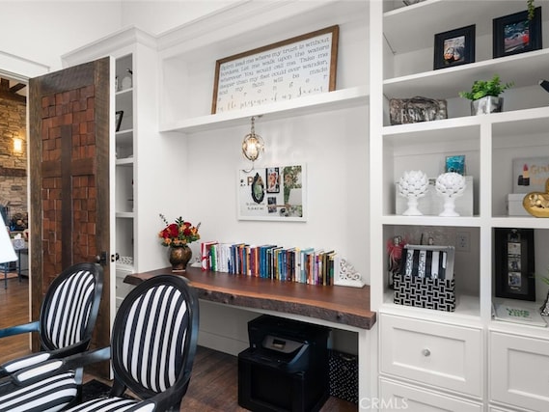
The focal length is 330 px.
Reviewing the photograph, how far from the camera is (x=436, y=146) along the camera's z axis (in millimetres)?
1917

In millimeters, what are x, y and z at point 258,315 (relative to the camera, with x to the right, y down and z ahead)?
(-131, 890, 2729)

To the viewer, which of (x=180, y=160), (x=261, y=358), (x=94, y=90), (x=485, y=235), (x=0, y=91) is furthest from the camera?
(x=0, y=91)

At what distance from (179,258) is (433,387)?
1.94m

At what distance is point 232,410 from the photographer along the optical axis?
6.93 feet

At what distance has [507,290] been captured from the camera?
5.67ft

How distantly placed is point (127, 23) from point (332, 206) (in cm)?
302

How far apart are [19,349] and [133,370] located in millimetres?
2266

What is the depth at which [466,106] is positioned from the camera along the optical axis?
1857 mm

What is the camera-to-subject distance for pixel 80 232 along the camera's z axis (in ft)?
8.43

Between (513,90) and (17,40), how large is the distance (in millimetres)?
3699

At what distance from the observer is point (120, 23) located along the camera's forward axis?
364 cm

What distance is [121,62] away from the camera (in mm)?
3053

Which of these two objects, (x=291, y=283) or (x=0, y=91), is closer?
(x=291, y=283)

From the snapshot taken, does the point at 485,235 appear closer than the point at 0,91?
Yes

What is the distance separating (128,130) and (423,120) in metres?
2.25

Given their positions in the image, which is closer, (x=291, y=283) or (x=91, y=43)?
(x=291, y=283)

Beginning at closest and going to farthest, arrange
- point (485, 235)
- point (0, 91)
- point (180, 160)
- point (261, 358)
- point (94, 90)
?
point (485, 235) < point (261, 358) < point (94, 90) < point (180, 160) < point (0, 91)

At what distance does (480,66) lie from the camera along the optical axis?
1.48 m

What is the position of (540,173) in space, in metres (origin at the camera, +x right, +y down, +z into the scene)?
(1.35, -0.17, 1.65)

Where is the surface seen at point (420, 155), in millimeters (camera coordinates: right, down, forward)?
(874, -300, 1969)

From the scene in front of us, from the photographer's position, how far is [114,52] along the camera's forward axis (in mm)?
2789

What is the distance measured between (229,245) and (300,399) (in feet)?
4.03
